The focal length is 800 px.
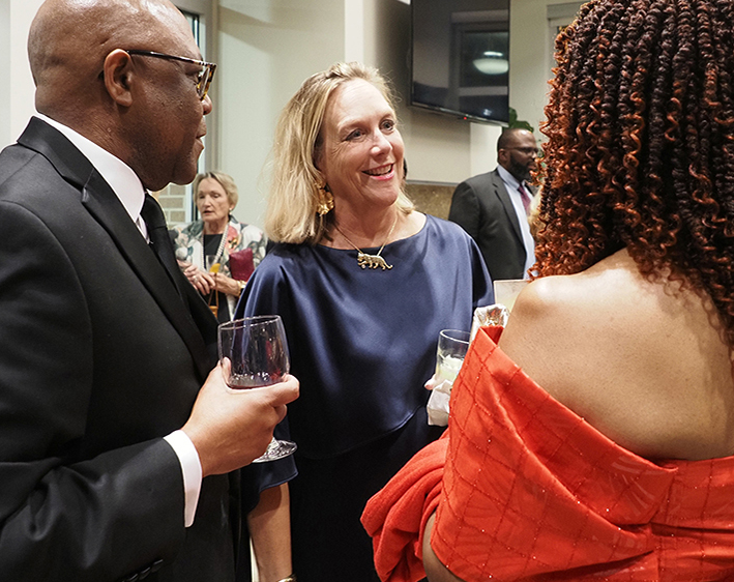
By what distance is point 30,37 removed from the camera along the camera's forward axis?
3.85 ft

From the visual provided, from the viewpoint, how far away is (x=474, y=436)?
0.95m

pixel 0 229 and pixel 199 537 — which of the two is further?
pixel 199 537

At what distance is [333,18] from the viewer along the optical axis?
4480 mm

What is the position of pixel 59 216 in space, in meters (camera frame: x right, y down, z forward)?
(-0.38, -0.09, 1.01)

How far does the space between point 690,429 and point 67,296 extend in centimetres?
74

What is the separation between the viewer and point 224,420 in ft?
3.63

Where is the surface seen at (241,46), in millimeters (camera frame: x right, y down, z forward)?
(-761, -1489, 4873)

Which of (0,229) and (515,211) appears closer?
(0,229)

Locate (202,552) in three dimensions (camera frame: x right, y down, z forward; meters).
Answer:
(-0.24, 0.38, 1.20)

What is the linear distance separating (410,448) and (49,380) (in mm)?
926

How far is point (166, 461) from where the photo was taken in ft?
3.39

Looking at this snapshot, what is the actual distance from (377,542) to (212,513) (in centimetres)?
27

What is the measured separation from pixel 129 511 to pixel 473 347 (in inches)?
18.0

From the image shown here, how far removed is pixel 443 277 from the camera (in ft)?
6.06

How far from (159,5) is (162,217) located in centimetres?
34

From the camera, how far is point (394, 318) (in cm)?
173

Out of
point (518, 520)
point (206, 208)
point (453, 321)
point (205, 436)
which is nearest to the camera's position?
point (518, 520)

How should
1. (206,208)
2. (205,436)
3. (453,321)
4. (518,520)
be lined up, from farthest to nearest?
(206,208) > (453,321) > (205,436) > (518,520)

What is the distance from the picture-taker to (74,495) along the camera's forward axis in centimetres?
95

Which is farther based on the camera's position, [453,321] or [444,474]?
[453,321]

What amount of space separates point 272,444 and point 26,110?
147 centimetres

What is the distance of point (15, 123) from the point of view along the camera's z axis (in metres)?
2.31
